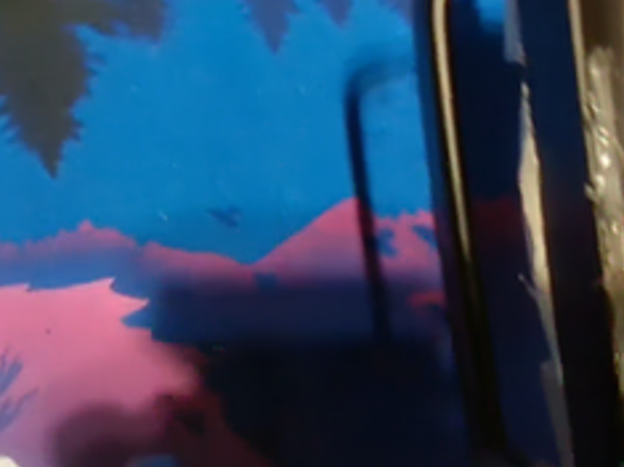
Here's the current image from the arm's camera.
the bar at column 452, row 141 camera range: 11.0 inches
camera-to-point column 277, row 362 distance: 17.2 inches
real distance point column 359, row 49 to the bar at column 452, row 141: 6.1 inches
